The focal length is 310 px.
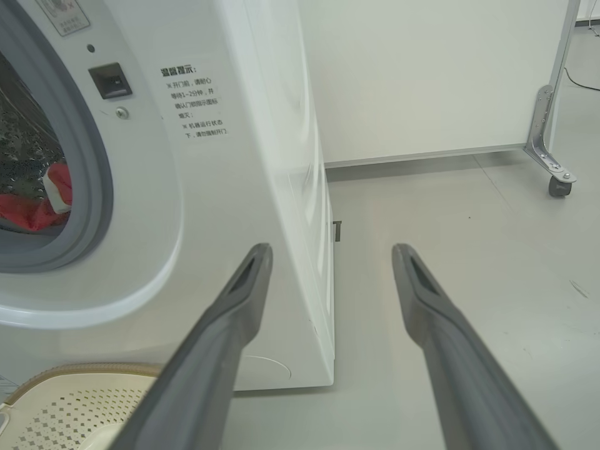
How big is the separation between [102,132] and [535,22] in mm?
779

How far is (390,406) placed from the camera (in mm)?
409

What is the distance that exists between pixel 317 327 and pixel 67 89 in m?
0.299

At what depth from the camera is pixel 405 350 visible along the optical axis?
0.465 m

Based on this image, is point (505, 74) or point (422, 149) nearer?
point (505, 74)

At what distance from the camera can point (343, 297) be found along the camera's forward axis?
22.26 inches

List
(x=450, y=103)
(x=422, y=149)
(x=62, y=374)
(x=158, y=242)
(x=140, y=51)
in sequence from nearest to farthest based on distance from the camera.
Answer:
(x=140, y=51) < (x=158, y=242) < (x=62, y=374) < (x=450, y=103) < (x=422, y=149)

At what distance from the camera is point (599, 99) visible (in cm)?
101.5

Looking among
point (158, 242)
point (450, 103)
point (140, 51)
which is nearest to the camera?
point (140, 51)

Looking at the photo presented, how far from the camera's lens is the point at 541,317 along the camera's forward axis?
1.523 ft

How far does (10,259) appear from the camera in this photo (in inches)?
12.27

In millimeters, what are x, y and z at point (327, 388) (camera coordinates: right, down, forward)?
(40, 237, 444)

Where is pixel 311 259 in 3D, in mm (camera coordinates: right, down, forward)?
(12, 38, 335)

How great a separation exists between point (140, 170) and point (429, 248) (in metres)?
0.556

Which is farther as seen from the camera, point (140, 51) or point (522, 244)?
point (522, 244)

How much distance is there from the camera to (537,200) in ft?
2.212

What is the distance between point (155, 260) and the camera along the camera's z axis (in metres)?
0.295

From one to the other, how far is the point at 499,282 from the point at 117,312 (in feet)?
1.913

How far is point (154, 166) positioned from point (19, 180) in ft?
0.726

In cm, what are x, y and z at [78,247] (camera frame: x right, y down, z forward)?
(-20.1, 2.1, 28.8)

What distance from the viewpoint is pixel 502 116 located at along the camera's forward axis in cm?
70.6

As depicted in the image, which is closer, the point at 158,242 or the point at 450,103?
the point at 158,242

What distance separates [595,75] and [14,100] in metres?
1.840
